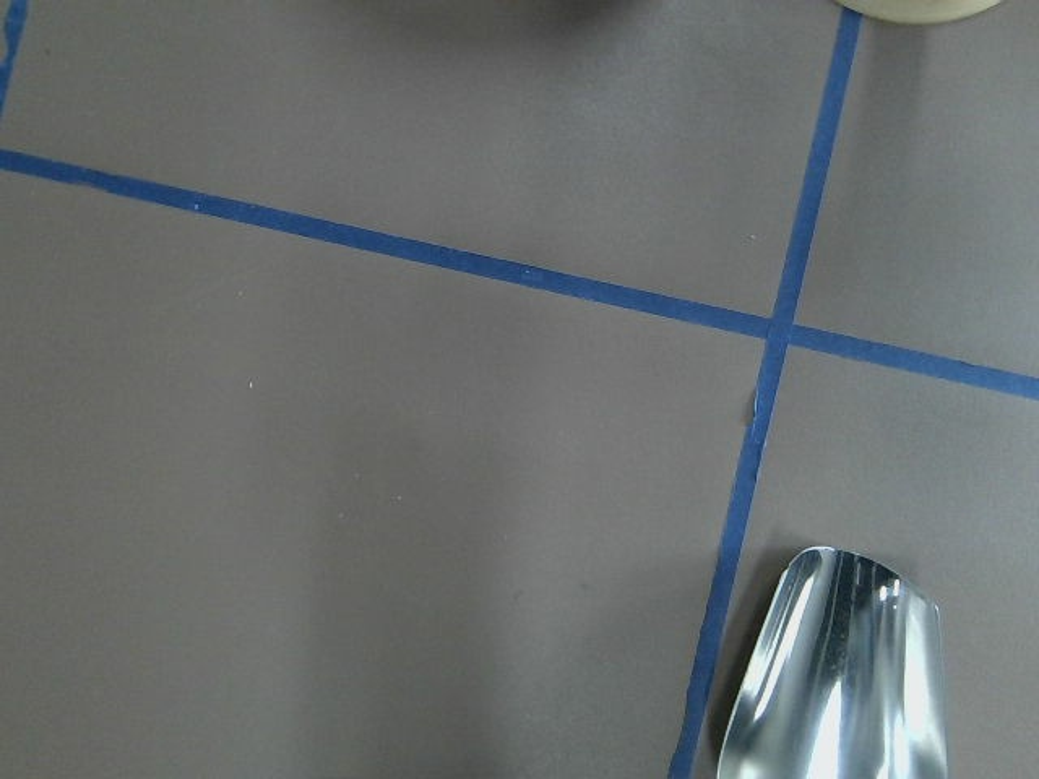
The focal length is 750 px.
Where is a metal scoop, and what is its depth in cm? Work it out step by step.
Location: (841, 693)
Opposite edges: (750, 662), (942, 662)
Apparent size = 942 - 750 = 192 px
Physical size: about 8.4 cm
Depth = focal length * physical size / apparent size = 750 * 8.4 / 192 = 32.8 cm
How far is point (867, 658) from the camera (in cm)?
33.3
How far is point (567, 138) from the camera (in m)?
0.360
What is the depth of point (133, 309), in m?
0.365
